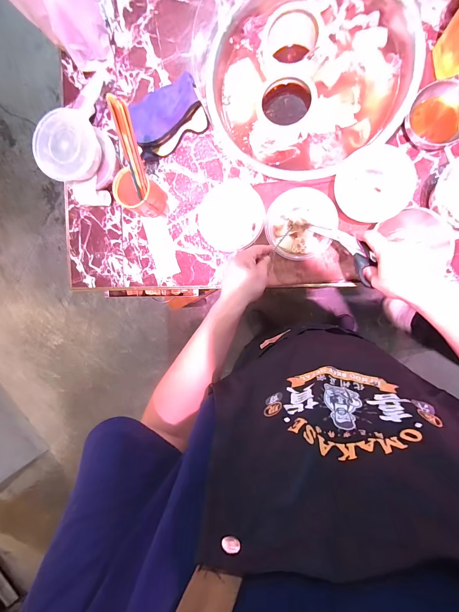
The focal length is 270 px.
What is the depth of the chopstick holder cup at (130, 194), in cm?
60.4
